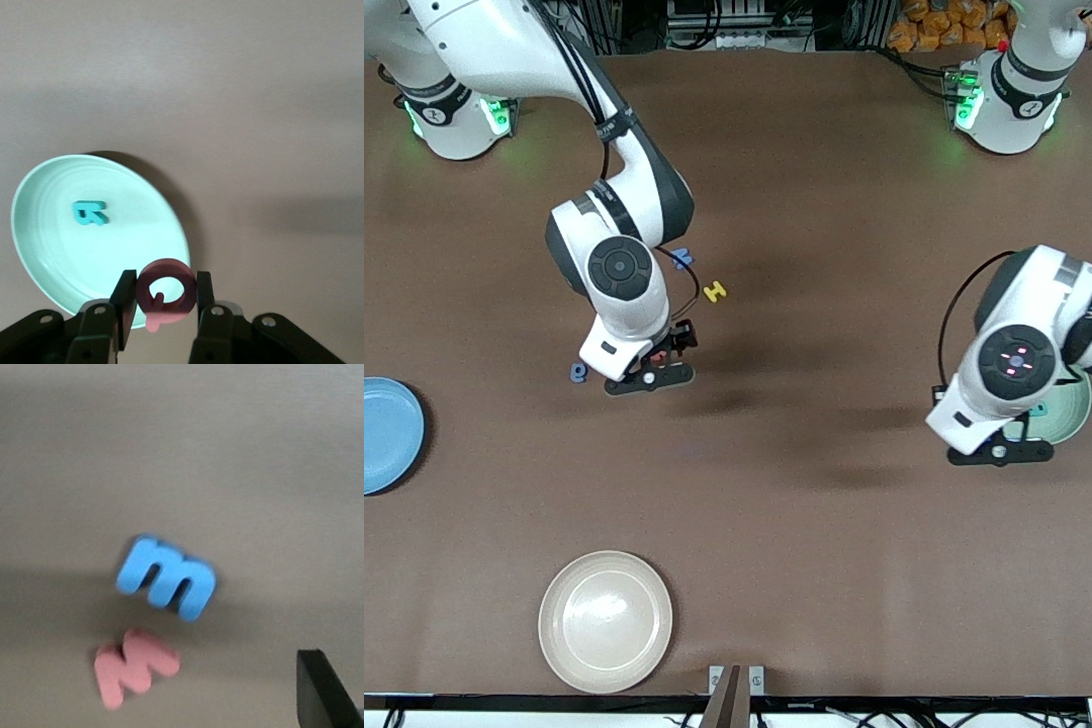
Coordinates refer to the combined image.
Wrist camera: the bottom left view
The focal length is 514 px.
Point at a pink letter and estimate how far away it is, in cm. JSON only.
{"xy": [134, 666], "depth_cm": 21.1}
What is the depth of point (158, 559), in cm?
20.3
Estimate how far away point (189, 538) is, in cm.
21.0
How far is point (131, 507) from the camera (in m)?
0.206
